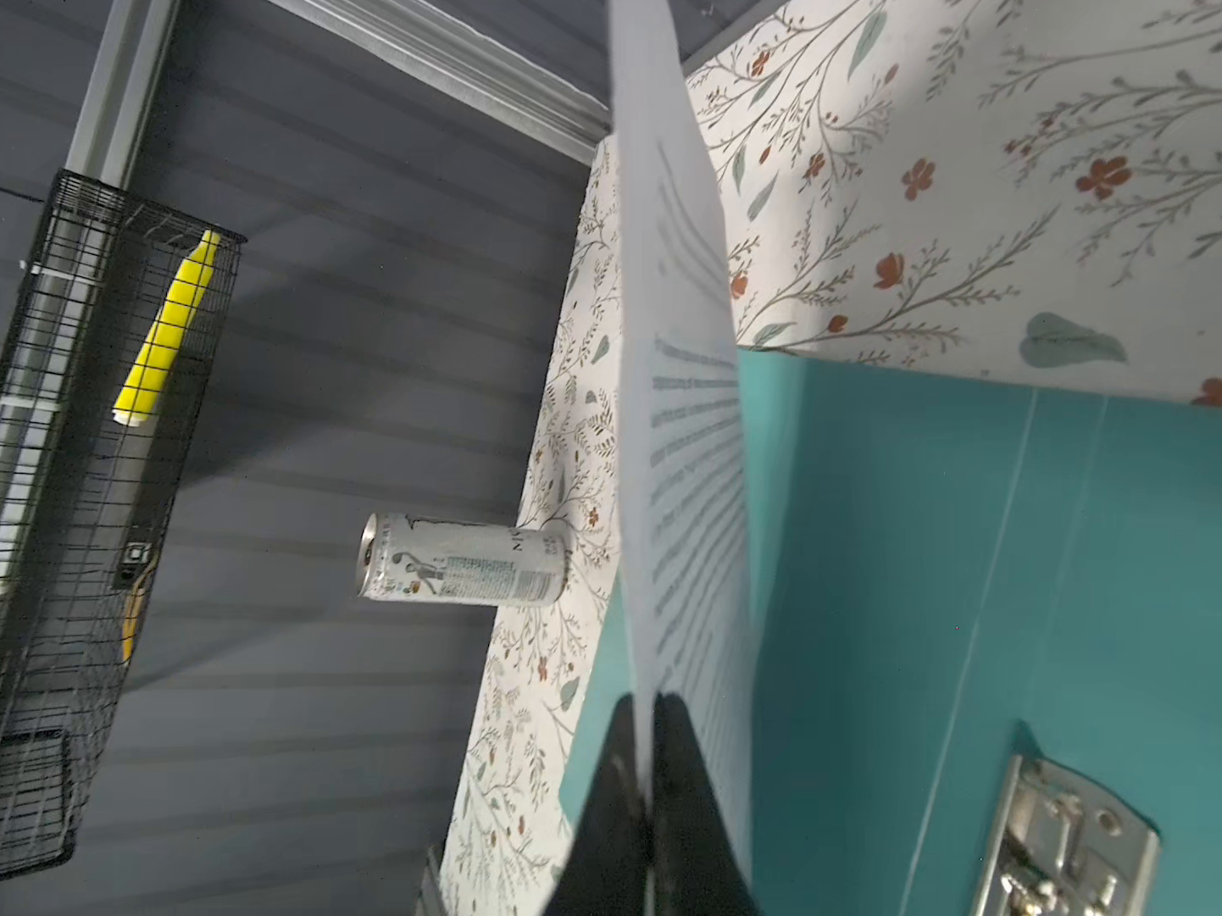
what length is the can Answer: around 149 mm
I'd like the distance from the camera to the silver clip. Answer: around 162 mm
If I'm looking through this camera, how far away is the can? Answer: around 412 mm
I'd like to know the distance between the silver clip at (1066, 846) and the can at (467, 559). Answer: around 355 mm
